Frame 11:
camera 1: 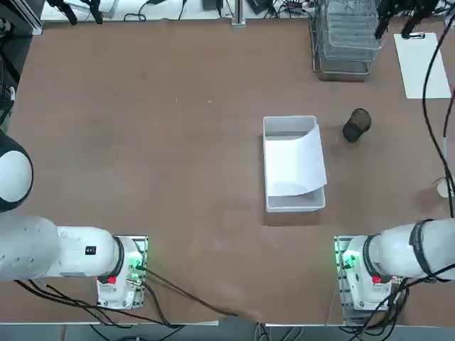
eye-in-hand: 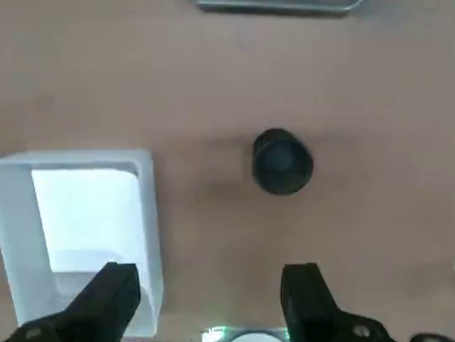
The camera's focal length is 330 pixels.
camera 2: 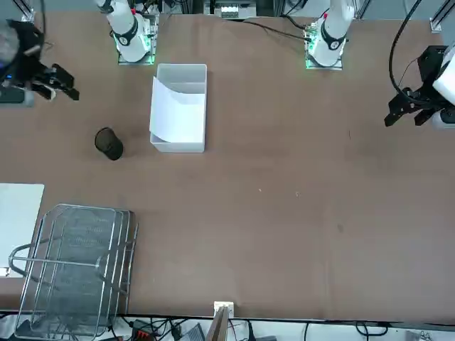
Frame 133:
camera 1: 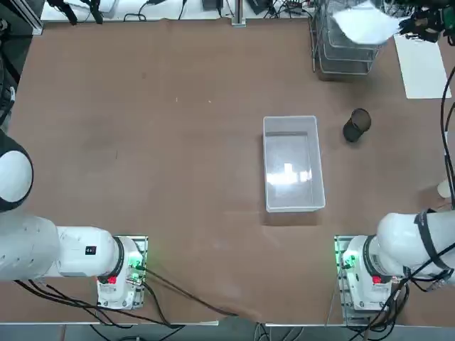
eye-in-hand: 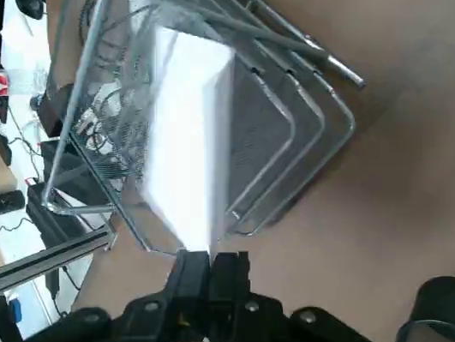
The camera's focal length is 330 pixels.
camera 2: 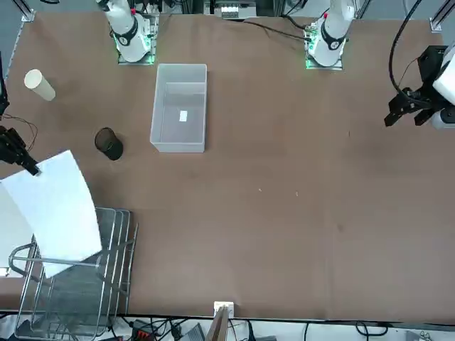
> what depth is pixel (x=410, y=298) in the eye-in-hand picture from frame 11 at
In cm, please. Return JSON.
{"estimate_cm": 65.9}
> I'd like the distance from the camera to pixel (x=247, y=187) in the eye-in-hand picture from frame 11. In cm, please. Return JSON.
{"estimate_cm": 59.8}
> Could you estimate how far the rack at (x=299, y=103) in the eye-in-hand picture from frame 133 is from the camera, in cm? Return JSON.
{"estimate_cm": 31.7}
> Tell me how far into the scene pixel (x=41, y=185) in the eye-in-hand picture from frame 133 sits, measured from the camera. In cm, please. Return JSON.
{"estimate_cm": 104.5}
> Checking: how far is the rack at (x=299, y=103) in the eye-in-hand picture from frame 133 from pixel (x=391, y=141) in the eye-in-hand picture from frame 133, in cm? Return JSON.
{"estimate_cm": 14.9}
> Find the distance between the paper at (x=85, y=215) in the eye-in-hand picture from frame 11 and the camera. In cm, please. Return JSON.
{"estimate_cm": 62.4}
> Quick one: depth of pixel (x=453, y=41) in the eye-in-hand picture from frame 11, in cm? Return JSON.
{"estimate_cm": 51.5}
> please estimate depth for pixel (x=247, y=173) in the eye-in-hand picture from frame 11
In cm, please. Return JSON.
{"estimate_cm": 59.0}
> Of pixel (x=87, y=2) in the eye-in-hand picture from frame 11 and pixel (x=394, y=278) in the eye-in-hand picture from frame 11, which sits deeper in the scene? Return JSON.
{"estimate": "pixel (x=394, y=278) in the eye-in-hand picture from frame 11"}
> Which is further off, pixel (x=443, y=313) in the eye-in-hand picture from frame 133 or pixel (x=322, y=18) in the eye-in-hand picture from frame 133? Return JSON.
{"estimate": "pixel (x=322, y=18) in the eye-in-hand picture from frame 133"}
